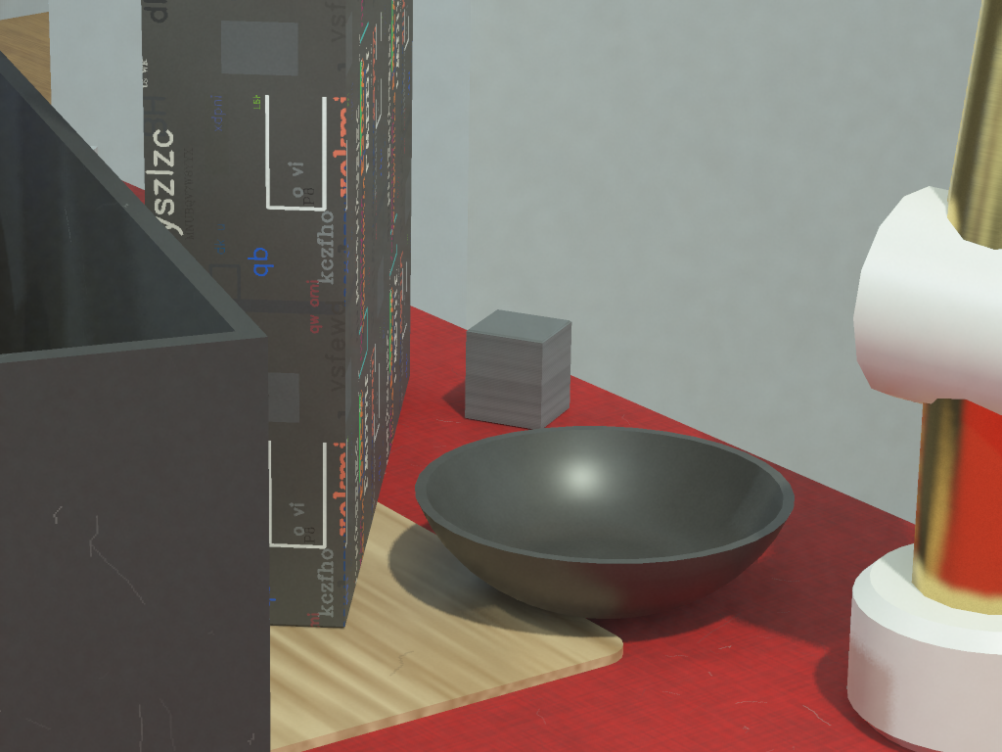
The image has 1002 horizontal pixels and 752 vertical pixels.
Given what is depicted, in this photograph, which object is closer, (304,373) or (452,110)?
(304,373)

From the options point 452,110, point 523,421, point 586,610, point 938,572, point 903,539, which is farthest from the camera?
point 452,110

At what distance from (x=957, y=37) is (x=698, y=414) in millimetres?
414

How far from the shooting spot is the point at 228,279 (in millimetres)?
827

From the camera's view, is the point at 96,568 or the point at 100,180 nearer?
the point at 96,568

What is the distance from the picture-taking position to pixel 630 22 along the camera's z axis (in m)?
2.688

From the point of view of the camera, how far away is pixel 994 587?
2.588ft

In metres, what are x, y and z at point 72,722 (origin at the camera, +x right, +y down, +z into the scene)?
(-0.093, 0.075, 0.717)

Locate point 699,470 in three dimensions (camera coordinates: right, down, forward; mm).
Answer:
(55, 26, 914)

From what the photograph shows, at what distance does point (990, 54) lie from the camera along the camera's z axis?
30.22 inches

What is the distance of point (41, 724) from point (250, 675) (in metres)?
0.047

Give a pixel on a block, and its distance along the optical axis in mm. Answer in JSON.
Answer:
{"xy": [518, 369], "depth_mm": 1004}

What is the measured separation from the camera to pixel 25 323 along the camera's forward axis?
3.017ft

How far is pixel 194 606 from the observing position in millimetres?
719

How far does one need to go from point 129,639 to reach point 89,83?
240.9 centimetres

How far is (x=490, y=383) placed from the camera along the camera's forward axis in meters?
1.009

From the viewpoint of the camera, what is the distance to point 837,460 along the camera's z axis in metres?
2.981

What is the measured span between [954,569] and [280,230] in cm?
18.6
